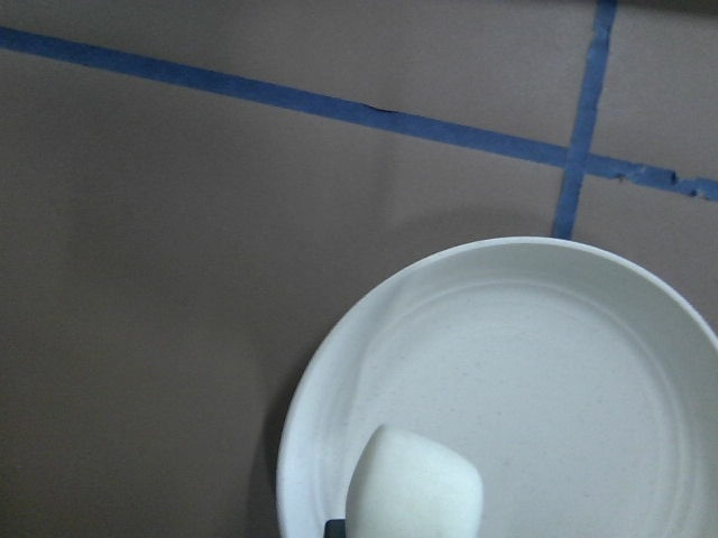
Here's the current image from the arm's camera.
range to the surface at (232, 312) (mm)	241
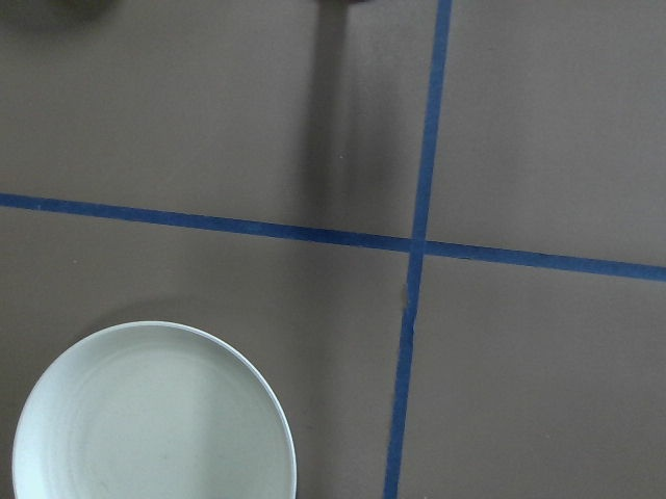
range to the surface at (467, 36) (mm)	350
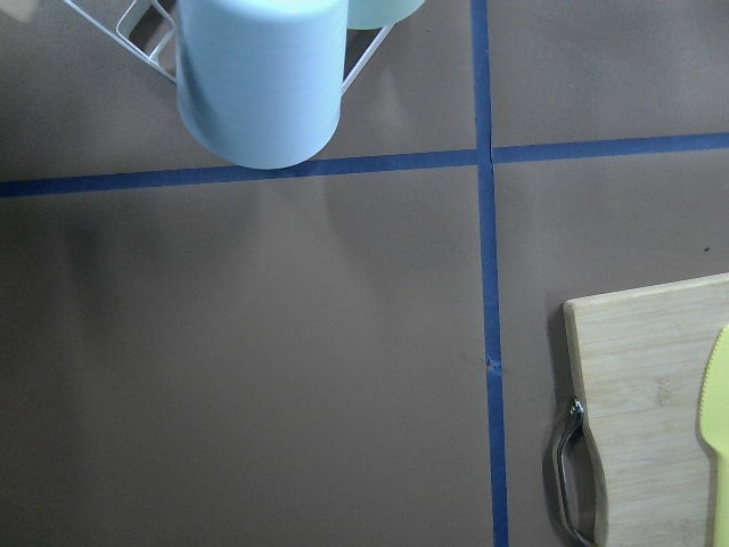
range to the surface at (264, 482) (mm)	352
